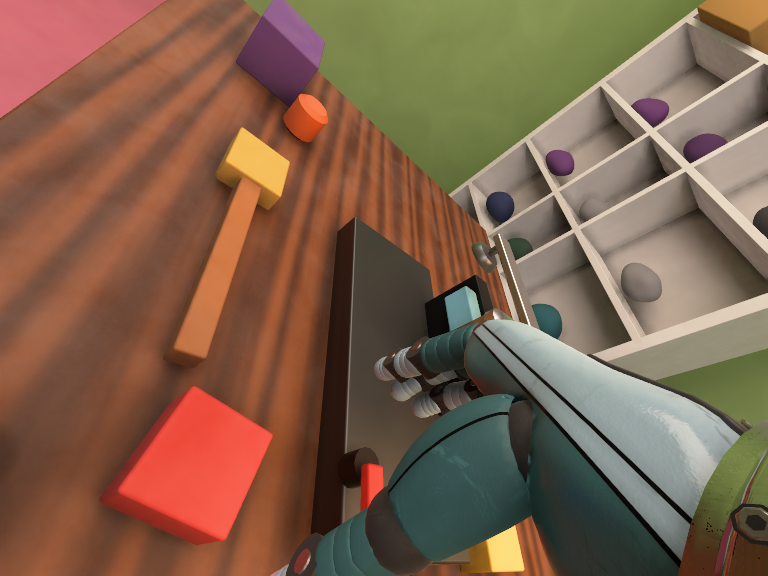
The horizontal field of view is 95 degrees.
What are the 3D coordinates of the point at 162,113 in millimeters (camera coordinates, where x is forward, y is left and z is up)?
(279, 175, 138)

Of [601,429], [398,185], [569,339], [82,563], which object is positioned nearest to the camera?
[601,429]

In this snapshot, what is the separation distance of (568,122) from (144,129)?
211.9cm

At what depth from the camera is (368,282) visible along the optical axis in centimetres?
32.0

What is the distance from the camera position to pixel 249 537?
0.608ft

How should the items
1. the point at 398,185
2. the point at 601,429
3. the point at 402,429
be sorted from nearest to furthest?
the point at 601,429 → the point at 402,429 → the point at 398,185

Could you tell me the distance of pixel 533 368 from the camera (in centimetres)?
8.2

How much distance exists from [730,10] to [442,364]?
206.5 centimetres

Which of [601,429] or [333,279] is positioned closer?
[601,429]

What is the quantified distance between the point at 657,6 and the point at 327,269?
2.789 metres

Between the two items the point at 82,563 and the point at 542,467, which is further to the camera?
the point at 82,563

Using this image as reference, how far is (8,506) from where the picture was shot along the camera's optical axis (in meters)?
0.133

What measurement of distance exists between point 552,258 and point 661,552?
1723 mm

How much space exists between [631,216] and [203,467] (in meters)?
1.695

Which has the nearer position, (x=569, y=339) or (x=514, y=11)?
(x=569, y=339)

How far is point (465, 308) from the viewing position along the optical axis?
1.021 ft

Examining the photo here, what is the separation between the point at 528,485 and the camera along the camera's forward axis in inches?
2.62

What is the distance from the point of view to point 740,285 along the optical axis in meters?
1.193

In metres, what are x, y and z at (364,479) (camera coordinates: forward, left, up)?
(0.194, 0.011, -0.105)

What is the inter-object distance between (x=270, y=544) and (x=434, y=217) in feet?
1.679

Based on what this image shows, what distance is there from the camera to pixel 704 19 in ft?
4.762

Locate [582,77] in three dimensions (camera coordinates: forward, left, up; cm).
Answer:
(227.0, -127.9, 135.6)

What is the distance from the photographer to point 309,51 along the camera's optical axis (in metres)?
0.396
